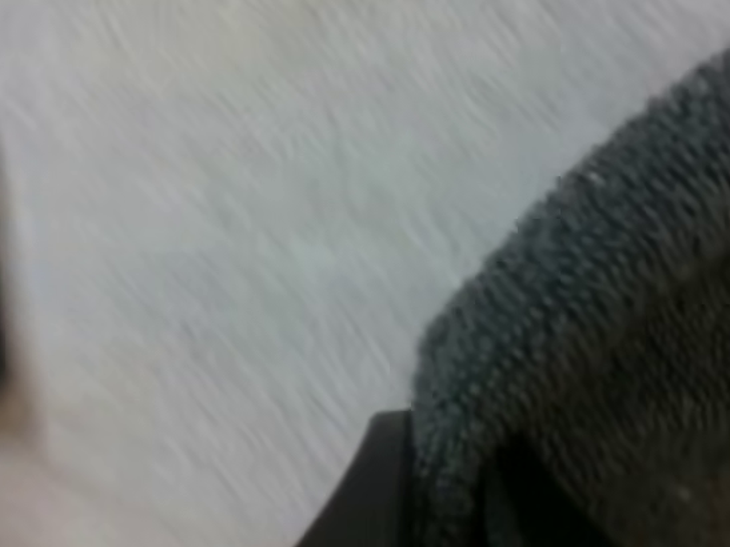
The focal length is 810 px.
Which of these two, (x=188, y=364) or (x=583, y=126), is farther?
(x=188, y=364)

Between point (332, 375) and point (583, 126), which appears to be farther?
point (332, 375)

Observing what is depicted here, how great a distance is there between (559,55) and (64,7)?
0.22m

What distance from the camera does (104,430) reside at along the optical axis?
373 mm

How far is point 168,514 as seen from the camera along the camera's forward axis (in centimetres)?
35.4

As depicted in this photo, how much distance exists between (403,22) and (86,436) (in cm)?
24.7

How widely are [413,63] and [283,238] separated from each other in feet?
0.26

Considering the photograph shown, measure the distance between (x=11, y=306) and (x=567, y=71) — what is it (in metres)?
0.30

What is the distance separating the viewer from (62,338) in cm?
38.2

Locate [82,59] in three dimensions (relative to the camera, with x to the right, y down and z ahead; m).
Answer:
(-0.114, -0.087, 0.340)

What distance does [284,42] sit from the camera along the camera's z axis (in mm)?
277

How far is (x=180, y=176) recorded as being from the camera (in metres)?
0.32

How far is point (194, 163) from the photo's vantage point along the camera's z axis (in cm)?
31.2

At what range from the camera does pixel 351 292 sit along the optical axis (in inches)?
10.84

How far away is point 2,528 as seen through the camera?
451 mm

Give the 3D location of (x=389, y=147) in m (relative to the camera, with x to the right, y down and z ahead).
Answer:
(0.008, -0.040, 0.258)
